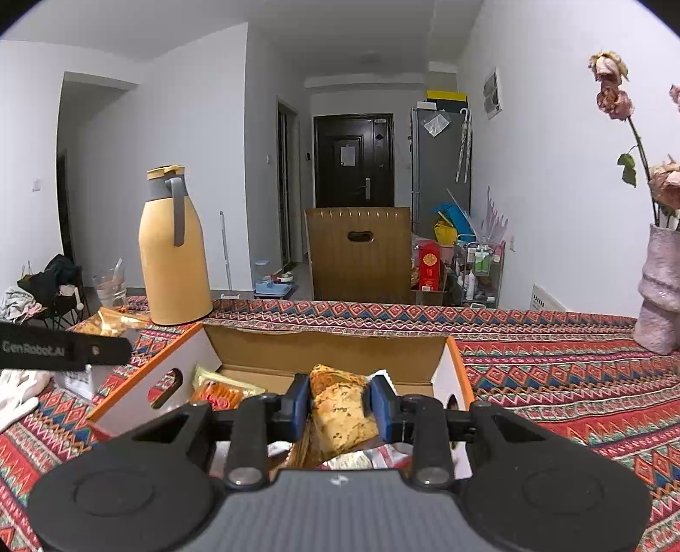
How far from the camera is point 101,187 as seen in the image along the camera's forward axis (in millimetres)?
2881

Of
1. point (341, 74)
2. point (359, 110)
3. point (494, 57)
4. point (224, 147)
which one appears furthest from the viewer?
point (359, 110)

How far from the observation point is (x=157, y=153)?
2.679 meters

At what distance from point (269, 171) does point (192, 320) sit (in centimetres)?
288.7

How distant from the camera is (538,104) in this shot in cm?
116.2

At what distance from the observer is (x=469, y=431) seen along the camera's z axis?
0.080 metres

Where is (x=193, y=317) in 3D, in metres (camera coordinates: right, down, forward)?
(-0.292, 0.078, 0.587)

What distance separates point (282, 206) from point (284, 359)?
3.463 meters

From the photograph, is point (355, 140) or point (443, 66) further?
point (355, 140)

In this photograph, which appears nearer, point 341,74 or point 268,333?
point 268,333

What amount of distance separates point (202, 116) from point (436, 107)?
219.0 centimetres

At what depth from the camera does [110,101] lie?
2.580 metres

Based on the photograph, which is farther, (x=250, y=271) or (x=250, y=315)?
(x=250, y=271)

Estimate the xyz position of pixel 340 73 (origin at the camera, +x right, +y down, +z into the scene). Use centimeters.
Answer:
(0.2, -292.7, 394.2)

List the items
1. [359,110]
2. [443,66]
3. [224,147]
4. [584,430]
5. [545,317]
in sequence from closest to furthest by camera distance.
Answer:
[584,430] → [545,317] → [224,147] → [443,66] → [359,110]

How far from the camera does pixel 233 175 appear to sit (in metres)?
2.649

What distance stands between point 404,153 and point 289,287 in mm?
2819

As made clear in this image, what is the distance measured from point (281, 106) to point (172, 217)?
3462mm

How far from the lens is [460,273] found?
200.0 centimetres

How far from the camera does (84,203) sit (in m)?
2.972

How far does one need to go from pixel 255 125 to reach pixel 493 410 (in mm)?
3142

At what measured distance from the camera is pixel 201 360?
38.1 cm

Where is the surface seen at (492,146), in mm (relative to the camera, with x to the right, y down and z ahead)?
(1099, -975, 2013)
